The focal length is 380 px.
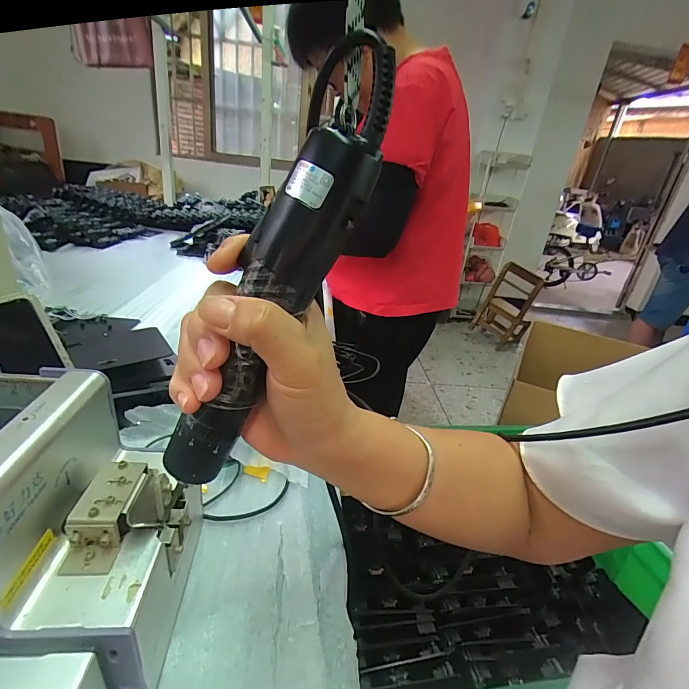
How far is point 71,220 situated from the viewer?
113.2cm

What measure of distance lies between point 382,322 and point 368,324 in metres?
0.034

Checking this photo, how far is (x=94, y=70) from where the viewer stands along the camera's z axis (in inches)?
80.42

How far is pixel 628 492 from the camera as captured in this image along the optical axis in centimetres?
23.9

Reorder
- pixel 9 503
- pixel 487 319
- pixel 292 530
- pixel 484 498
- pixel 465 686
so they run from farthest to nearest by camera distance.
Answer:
pixel 487 319
pixel 465 686
pixel 292 530
pixel 484 498
pixel 9 503

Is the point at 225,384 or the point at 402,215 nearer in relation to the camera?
the point at 225,384

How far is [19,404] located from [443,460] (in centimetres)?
28.7

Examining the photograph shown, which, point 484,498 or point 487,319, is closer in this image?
point 484,498

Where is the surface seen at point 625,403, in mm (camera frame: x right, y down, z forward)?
(189, 39, 255)

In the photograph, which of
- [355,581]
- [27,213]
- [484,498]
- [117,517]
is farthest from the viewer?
[27,213]

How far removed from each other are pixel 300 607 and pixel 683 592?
21.7cm

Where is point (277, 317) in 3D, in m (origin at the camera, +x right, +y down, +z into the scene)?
(-0.031, -0.012, 0.175)

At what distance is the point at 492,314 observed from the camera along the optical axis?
2721 mm

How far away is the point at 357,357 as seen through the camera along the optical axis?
1.897ft

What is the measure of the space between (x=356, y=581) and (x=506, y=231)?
2.529m

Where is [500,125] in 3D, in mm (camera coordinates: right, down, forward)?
(899, -1263, 2199)

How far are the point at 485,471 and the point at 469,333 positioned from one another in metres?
2.524

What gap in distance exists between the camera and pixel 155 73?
79.25 inches

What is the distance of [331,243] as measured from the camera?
0.191m

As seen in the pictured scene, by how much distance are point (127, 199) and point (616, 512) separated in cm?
177.7

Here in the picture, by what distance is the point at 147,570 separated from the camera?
0.668 ft

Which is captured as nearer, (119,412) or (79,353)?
(119,412)

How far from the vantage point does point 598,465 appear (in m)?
0.252
